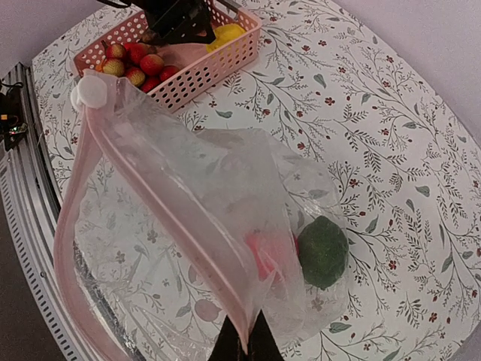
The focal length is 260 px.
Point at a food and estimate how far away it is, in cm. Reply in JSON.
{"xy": [323, 241], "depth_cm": 28.1}
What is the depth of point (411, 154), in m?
0.36
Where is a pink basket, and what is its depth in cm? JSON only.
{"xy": [204, 69], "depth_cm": 36.3}
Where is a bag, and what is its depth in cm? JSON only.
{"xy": [131, 259], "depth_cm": 34.7}
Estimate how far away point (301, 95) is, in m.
0.40
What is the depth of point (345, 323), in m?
0.30
